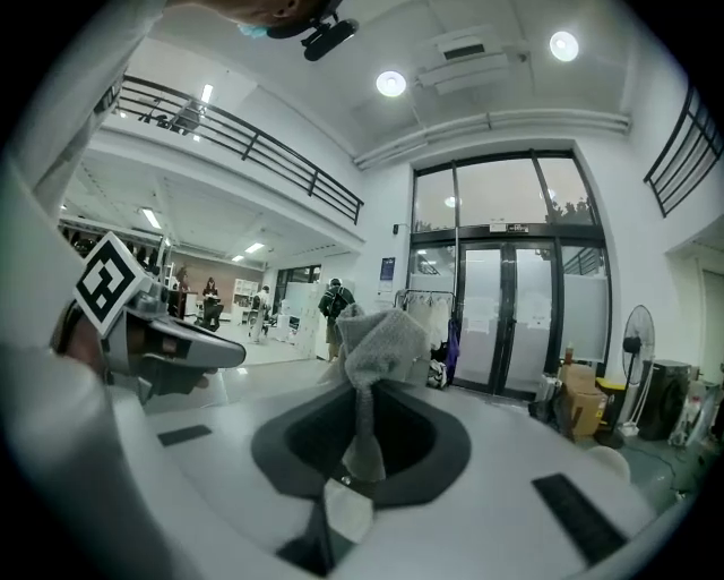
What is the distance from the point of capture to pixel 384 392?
8.4 cm

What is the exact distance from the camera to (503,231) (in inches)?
88.74

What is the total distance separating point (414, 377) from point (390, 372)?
2.495 m

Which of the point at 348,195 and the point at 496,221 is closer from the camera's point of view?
the point at 496,221

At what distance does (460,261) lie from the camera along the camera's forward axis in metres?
2.702

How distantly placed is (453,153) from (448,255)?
213.2 centimetres

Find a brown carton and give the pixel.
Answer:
(579, 407)

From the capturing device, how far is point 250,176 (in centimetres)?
167.9

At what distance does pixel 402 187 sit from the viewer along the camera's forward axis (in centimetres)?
320.8

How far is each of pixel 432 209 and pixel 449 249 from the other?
0.962 m

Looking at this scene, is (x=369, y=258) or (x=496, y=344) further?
(x=369, y=258)

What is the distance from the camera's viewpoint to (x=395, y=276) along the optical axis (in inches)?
121.33

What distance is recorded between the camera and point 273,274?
202.44 inches

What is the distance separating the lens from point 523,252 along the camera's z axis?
2.085m

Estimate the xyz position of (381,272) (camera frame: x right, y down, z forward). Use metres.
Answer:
(0.313, -0.415, 3.267)

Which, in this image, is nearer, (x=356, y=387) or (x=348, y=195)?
(x=356, y=387)

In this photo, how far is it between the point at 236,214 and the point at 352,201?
2361mm

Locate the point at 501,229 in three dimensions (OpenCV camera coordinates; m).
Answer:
(2.236, -1.063, 2.278)
